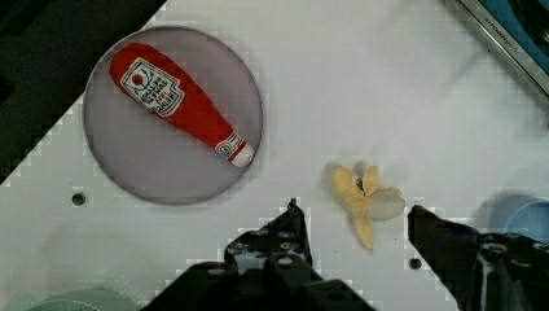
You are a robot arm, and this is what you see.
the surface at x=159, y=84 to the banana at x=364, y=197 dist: 31.1 centimetres
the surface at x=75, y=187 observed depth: 54.9 centimetres
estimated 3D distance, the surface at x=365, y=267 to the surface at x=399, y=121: 21.3 centimetres
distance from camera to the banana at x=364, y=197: 56.0 centimetres
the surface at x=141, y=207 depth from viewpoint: 55.6 centimetres
